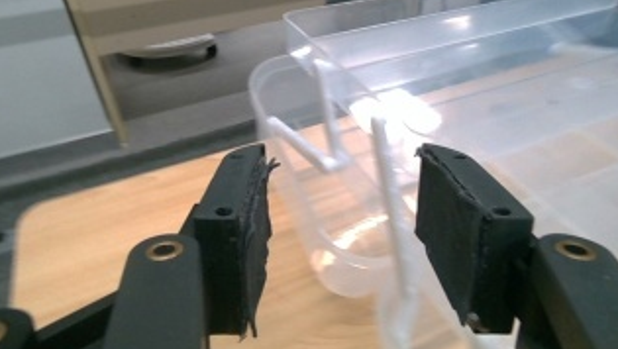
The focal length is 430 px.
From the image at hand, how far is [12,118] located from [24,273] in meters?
1.115

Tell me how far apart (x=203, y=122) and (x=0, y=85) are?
61.9cm

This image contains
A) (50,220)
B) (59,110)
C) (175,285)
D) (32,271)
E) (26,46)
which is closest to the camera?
(175,285)

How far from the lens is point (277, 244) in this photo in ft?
1.252

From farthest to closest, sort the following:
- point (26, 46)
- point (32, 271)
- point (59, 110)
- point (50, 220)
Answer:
point (59, 110) > point (26, 46) > point (50, 220) > point (32, 271)

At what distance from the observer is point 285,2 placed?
1399mm

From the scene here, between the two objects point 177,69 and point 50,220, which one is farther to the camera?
point 177,69

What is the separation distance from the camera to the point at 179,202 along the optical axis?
417 millimetres

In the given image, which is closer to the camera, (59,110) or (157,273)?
(157,273)

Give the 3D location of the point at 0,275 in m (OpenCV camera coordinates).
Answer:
(-0.756, 0.248, 1.035)

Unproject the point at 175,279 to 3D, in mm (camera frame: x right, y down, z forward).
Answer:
(-19, 15, 62)

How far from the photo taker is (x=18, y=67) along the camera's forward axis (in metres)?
1.157

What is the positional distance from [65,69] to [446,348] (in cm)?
128.8

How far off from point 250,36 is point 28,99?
1.105 metres

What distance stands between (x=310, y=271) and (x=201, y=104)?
1.389 metres

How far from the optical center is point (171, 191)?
430 mm

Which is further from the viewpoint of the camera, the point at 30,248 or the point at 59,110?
the point at 59,110

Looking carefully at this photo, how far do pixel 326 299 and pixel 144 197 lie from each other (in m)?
0.210

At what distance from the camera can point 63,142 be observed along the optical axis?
4.420 ft

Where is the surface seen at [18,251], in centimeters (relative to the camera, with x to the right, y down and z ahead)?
(-25.6, 6.8, 37.1)

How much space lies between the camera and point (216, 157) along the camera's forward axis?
0.466m

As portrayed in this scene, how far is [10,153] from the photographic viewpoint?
4.254 feet

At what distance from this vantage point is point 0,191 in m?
1.275
